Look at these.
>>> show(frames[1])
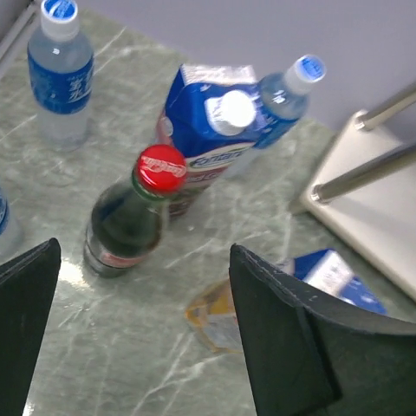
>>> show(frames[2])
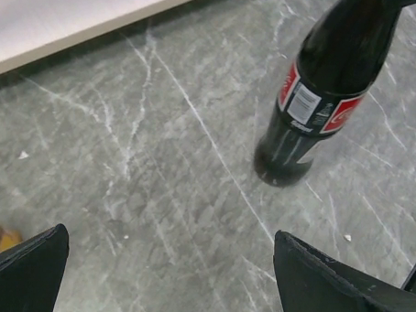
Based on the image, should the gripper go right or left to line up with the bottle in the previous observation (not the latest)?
Left

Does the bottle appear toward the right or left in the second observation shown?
Right

